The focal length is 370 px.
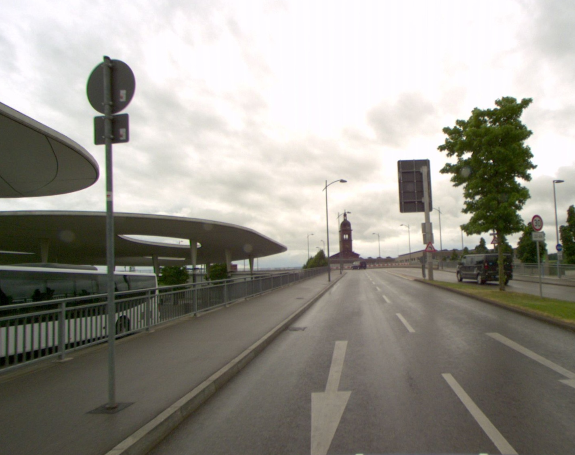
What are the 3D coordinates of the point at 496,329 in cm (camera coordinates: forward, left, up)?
(755, -484, -231)

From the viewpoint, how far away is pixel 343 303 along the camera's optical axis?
50.1 ft

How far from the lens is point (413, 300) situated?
46.0ft

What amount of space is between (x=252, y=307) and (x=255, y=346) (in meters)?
6.82

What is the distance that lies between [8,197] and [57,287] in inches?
292

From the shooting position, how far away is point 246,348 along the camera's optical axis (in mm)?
7252

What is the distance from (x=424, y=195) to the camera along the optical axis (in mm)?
24715

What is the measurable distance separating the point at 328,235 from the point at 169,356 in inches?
972

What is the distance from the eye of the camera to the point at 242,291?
15.9 metres

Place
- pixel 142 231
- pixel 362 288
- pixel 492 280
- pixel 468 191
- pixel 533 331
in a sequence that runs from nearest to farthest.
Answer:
pixel 533 331, pixel 468 191, pixel 492 280, pixel 362 288, pixel 142 231

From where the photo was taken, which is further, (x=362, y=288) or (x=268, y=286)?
(x=362, y=288)

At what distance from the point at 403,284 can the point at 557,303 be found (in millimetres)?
11878

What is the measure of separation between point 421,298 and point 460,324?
646 cm

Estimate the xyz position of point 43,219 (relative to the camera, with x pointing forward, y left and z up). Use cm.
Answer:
(2869, 1572, 31)

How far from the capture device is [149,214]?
29807 mm

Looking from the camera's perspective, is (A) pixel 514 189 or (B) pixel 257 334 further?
(A) pixel 514 189

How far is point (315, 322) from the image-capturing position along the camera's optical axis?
10.9 m

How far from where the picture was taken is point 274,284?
21498mm

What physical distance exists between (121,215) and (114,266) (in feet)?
108

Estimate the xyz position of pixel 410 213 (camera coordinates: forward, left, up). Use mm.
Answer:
(24933, -8824, 985)

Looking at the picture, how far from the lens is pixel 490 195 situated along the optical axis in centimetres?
1350

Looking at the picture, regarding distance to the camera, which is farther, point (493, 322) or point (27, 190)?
point (27, 190)

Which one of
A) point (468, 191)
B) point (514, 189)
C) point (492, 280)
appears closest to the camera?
point (514, 189)
